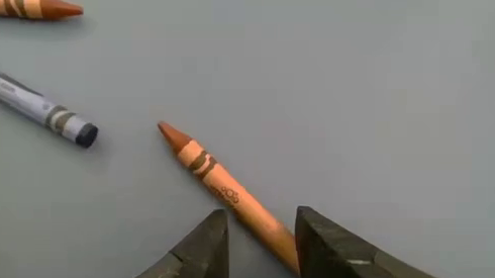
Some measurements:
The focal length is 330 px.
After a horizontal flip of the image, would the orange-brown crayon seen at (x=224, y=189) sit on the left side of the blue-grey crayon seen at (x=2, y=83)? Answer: yes
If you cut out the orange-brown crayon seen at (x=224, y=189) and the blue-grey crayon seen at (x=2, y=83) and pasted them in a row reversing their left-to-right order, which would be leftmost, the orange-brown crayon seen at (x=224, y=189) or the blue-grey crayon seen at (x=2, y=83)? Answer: the orange-brown crayon
